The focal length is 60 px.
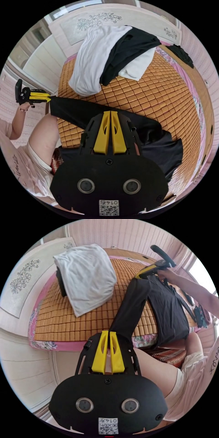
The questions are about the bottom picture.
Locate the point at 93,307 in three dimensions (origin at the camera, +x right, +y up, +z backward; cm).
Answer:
(-8.6, 11.3, -29.2)

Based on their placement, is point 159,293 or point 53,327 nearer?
point 53,327

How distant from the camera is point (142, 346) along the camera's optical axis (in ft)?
1.040

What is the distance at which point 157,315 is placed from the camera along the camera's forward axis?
0.311m

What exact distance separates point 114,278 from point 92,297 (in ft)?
0.515

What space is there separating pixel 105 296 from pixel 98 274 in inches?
4.42

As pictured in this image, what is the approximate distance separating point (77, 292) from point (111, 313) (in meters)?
0.198

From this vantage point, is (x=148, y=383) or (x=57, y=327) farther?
(x=57, y=327)

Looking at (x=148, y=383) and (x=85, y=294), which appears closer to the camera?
(x=148, y=383)

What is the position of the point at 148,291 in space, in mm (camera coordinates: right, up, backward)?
(247, 259, -337)

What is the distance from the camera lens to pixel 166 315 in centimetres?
32.2

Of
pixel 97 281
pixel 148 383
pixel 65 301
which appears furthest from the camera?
pixel 65 301

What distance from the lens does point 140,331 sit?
28.6cm

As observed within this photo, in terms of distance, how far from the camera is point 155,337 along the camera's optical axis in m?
0.302

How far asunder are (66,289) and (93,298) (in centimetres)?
13.9

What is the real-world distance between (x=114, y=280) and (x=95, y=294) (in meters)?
0.123

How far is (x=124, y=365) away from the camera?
0.064 metres

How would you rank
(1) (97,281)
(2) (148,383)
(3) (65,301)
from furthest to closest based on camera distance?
(3) (65,301) → (1) (97,281) → (2) (148,383)

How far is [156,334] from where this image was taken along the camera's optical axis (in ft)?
0.975

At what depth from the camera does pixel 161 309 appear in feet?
1.075

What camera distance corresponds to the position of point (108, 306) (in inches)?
12.06

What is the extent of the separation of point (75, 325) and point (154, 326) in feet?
1.335

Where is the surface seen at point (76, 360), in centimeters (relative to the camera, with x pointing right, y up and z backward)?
(-49.9, -42.9, -80.2)
